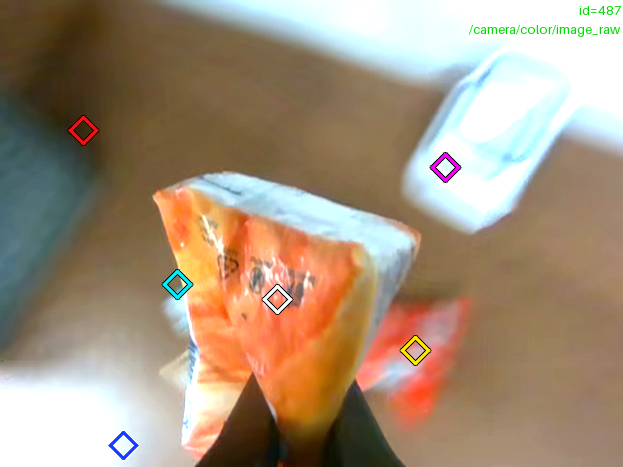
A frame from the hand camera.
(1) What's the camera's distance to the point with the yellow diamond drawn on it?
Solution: 39.3 centimetres
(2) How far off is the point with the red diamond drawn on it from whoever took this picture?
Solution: 64.8 centimetres
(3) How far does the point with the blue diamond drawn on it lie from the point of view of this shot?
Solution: 45.9 centimetres
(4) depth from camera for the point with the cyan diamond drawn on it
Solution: 50.7 centimetres
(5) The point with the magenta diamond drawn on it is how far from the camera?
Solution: 39.7 centimetres
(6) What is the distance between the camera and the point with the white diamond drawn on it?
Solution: 7.4 centimetres
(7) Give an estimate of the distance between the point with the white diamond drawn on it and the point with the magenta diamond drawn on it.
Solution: 35.7 centimetres
